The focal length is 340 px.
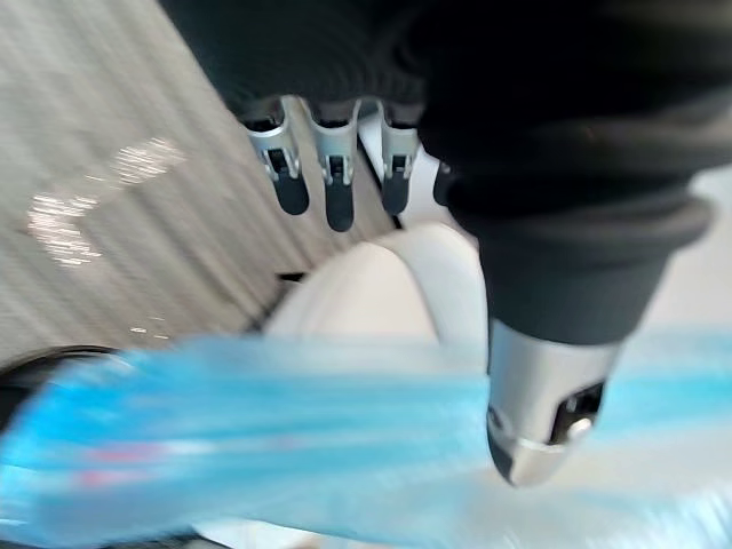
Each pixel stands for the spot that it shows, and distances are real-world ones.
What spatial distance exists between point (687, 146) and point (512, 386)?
1.81 inches

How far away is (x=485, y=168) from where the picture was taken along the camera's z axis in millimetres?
51

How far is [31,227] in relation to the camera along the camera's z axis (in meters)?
0.553

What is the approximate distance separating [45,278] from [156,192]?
0.937ft

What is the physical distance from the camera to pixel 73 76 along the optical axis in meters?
0.654

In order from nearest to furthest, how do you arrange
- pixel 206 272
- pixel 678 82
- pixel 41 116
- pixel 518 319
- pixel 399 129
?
pixel 678 82 < pixel 518 319 < pixel 399 129 < pixel 41 116 < pixel 206 272

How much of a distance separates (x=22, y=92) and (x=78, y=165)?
134 millimetres

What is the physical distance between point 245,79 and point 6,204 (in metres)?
0.724

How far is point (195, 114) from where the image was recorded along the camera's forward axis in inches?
35.48

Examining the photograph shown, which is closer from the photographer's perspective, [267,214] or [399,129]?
[399,129]

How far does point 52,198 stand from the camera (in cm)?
58.7

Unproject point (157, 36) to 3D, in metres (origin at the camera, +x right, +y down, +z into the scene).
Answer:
(-0.540, -0.605, 0.843)

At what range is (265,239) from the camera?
1.043 m

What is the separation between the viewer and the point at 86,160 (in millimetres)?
649

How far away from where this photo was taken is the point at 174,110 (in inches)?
33.24

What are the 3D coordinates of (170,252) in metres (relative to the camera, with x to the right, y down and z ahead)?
(-0.455, -0.069, 0.762)

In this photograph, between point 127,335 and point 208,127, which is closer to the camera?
point 127,335
